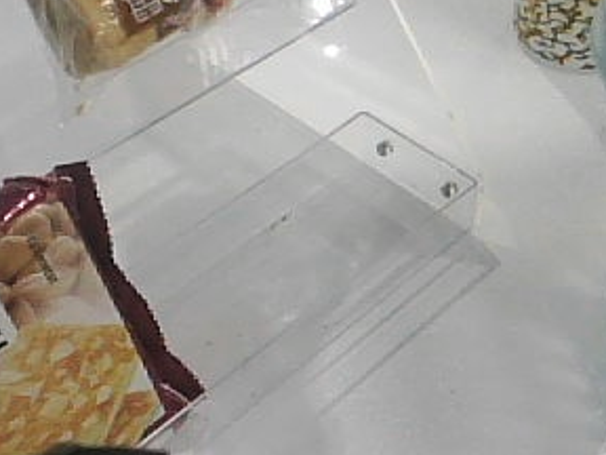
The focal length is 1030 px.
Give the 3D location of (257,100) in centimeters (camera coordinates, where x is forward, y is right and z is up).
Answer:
(59.8, -2.5, 7.2)

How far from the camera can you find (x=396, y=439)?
0.436 m

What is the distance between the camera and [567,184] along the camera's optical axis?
53.7 centimetres

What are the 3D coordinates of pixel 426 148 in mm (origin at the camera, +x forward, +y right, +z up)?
(562, 67, 43)

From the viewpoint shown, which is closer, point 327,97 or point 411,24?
point 327,97

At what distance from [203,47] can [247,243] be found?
116 millimetres

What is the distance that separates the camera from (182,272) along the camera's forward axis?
0.510 metres

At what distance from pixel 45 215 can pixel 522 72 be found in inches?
13.18

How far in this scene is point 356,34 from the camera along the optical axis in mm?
636

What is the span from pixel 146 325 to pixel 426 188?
0.618 ft

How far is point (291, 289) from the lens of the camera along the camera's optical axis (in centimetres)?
49.8

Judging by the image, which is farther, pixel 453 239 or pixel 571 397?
pixel 453 239

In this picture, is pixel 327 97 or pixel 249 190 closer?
pixel 249 190

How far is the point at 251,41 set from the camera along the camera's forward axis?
0.454 meters

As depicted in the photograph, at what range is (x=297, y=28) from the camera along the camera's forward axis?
1.541 feet

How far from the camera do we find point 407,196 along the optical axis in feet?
1.760

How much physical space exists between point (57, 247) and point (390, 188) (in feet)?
0.717

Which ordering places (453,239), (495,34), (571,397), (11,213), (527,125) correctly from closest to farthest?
(11,213), (571,397), (453,239), (527,125), (495,34)

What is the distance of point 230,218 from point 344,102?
0.350ft

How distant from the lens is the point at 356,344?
473 mm

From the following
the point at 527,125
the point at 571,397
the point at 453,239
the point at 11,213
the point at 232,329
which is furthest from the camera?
the point at 527,125

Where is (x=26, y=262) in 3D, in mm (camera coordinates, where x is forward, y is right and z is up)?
(360, -92, -12)

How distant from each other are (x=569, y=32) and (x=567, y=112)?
4.6 centimetres
